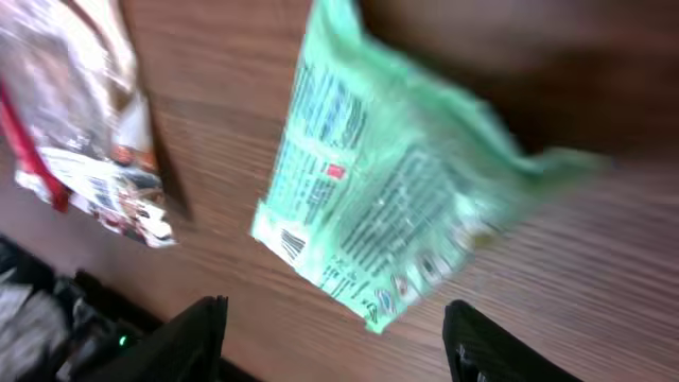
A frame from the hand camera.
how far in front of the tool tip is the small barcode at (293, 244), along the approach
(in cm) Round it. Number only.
5
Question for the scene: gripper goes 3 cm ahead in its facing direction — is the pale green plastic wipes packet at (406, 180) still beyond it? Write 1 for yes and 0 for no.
0
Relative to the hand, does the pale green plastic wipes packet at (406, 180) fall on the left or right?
right
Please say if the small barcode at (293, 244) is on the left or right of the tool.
left
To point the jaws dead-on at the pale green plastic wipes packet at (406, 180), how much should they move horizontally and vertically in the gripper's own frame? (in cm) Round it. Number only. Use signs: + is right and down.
[2, -3]
